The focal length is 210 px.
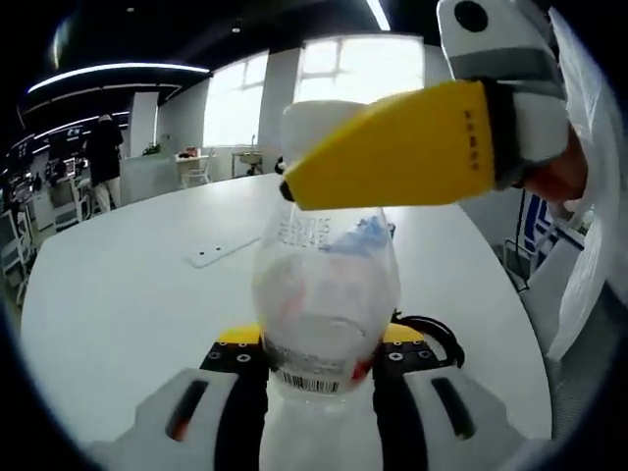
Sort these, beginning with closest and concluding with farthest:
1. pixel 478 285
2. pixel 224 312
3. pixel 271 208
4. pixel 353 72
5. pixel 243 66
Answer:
1. pixel 224 312
2. pixel 478 285
3. pixel 271 208
4. pixel 353 72
5. pixel 243 66

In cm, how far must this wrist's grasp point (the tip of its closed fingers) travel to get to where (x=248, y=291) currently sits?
17.0

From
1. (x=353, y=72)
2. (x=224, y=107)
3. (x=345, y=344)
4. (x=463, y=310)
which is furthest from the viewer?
(x=224, y=107)

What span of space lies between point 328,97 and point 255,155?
1307 mm

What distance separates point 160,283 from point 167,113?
21.918 ft

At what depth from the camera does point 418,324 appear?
21.8cm

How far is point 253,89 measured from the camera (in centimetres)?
277.3

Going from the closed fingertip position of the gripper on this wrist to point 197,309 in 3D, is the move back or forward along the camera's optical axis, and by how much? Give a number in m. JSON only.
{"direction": "forward", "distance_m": 0.088}

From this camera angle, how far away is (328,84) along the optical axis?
226.0 cm

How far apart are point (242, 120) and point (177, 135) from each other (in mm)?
2646

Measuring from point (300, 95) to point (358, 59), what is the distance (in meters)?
0.985

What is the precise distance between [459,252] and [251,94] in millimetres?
3729

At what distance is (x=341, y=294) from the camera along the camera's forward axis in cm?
6.6

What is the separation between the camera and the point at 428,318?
0.221 meters

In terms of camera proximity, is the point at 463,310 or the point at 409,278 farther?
the point at 409,278

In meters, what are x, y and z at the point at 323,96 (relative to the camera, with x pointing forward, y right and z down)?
(2.350, 0.036, -1.841)

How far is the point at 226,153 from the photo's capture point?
132.03 inches

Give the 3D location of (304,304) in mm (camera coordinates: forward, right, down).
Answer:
(67, -5, 24)

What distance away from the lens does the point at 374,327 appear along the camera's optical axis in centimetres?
6.9

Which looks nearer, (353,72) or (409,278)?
(409,278)

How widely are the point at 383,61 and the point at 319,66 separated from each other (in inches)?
35.44

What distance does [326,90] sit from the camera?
2303 mm

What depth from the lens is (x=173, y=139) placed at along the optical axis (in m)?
4.123

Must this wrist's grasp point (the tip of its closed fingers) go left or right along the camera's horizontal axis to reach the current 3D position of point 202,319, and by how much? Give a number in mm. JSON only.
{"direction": "left", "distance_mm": 136}

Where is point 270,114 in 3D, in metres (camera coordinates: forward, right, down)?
(2.726, -0.768, -1.822)

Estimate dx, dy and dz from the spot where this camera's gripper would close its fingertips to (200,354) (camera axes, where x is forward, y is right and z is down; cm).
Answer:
(3.2, -11.8, 7.2)
